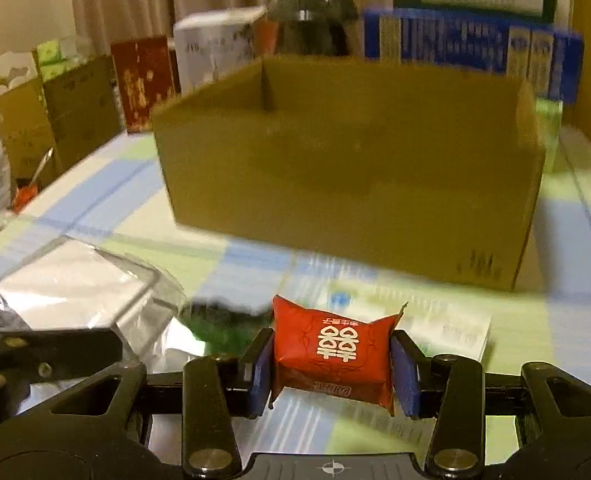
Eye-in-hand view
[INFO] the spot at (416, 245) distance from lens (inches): 12.6
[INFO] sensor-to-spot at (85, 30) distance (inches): 64.5
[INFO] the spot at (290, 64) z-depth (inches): 19.4
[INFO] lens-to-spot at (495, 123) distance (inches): 16.6
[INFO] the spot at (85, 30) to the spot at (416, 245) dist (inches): 78.6
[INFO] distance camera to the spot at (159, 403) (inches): 3.4
